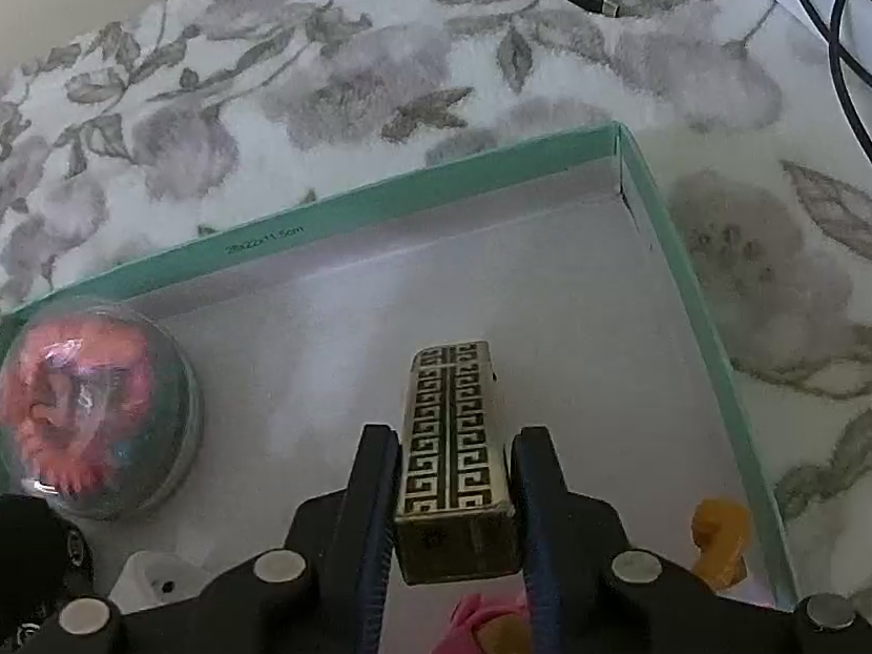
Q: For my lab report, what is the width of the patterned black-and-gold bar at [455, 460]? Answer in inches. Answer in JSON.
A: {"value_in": 0.7}
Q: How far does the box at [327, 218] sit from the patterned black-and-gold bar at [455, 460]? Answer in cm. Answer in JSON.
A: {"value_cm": 10.5}
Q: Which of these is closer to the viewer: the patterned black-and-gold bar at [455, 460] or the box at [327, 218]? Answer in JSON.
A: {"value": "patterned black-and-gold bar"}
